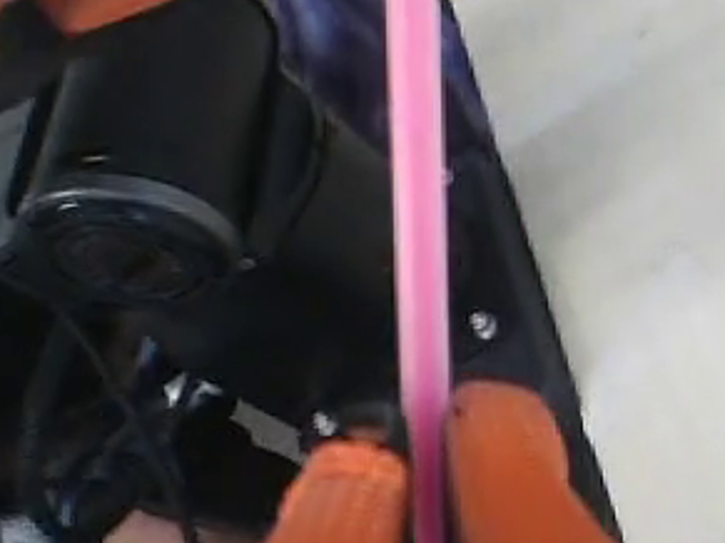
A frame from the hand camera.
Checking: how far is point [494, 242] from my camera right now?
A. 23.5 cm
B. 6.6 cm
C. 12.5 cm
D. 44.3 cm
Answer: D
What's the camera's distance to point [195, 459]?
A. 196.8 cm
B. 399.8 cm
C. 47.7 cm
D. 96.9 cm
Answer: C
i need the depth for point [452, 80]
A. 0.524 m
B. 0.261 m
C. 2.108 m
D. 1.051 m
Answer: A
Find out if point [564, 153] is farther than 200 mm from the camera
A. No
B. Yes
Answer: B
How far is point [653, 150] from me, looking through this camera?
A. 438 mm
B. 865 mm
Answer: A
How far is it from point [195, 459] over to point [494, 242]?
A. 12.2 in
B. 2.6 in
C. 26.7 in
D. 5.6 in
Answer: D
